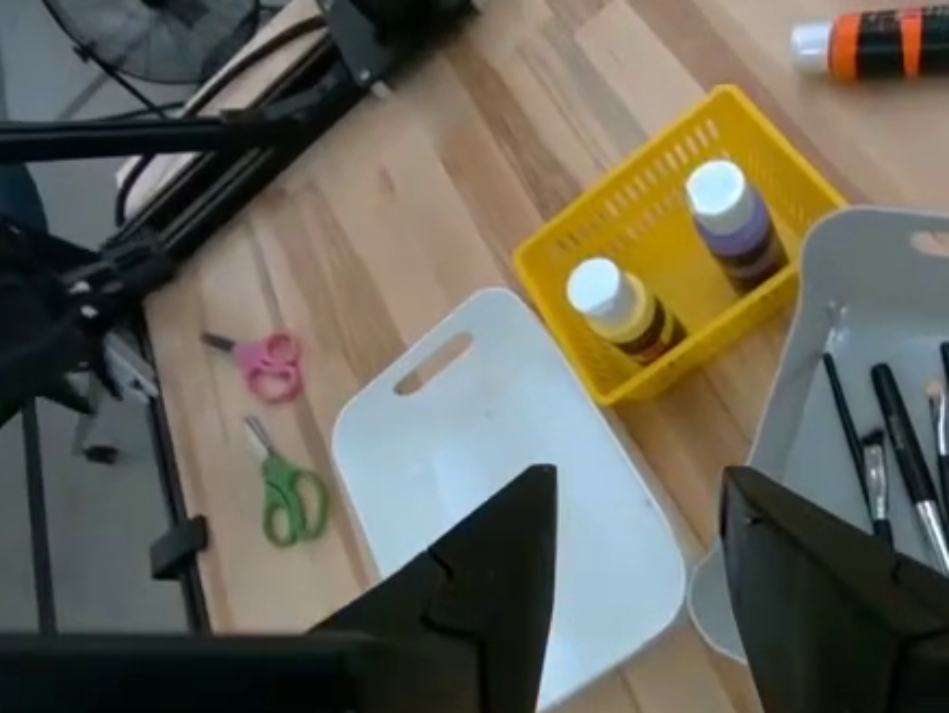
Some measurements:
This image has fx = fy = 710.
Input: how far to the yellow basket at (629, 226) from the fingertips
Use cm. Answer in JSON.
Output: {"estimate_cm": 32.9}
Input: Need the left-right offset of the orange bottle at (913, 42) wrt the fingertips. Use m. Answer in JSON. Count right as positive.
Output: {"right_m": 0.165}
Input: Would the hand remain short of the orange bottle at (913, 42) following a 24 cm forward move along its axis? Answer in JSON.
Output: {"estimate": true}
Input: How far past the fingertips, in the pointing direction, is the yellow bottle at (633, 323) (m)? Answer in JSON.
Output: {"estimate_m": 0.230}
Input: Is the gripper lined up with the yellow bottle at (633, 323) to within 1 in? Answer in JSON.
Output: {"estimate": false}
